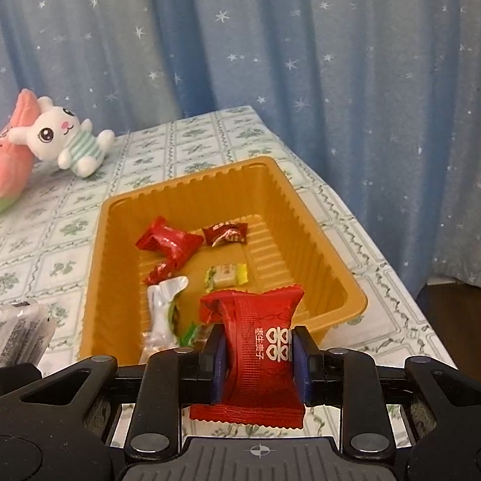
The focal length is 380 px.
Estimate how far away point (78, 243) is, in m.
0.478
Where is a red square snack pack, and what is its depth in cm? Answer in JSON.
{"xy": [259, 387], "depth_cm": 12.4}
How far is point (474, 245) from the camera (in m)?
1.135
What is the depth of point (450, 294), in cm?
125.0
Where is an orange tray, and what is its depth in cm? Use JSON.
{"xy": [286, 249], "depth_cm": 38.8}
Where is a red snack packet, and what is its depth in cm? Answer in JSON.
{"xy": [219, 233], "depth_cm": 42.8}
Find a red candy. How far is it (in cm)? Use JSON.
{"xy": [178, 245], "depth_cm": 40.8}
